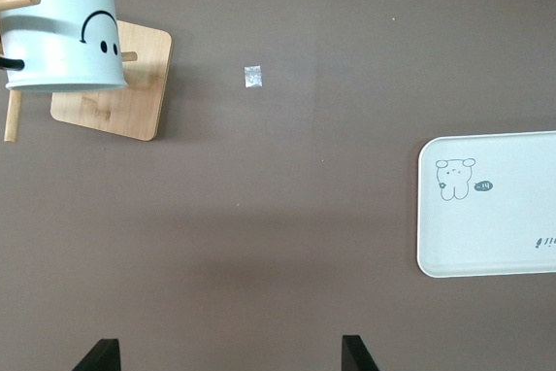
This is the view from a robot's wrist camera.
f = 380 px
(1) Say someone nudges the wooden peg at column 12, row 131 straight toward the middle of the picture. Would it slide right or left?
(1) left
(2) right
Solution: 2
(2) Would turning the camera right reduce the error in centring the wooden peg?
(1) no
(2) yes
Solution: 1
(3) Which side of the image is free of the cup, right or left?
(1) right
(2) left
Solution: 1
